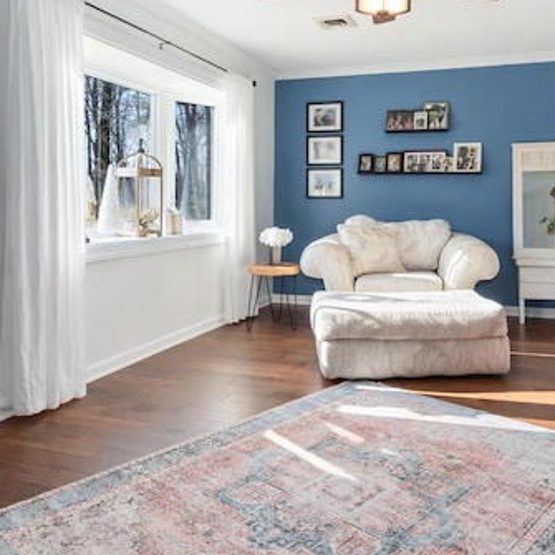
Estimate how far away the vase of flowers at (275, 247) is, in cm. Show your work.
Endpoints: (276, 226), (276, 265)
Physical size ≈ 33.5 cm
Size in pixels = 265 - 226 = 39 px
Focal length ≈ 600 px
Depth = focal length × physical size / size in pixels = 600 × 33.5 / 39 = 515.4 cm
